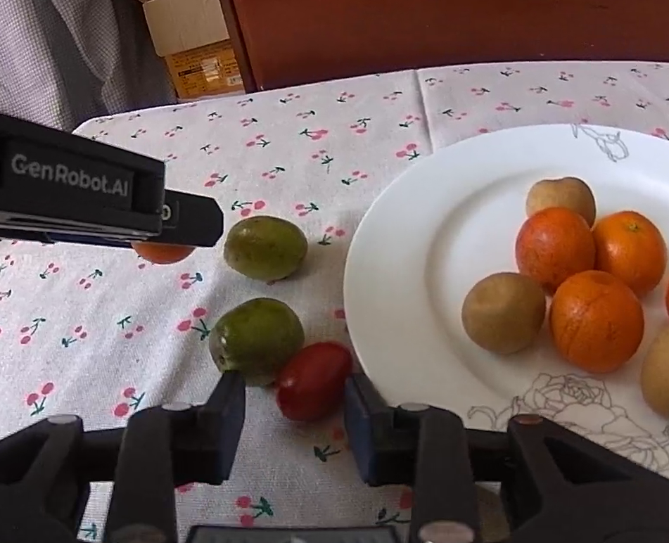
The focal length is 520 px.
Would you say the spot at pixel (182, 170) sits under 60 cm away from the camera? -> yes
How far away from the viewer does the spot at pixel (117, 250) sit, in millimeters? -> roughly 261 mm
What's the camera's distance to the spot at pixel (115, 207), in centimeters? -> roughly 10.9 cm
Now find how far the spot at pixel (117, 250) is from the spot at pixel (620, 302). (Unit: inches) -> roughly 9.2 in
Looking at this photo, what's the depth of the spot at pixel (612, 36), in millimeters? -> roughly 332 mm
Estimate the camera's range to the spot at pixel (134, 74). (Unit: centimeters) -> roughly 54.2 cm
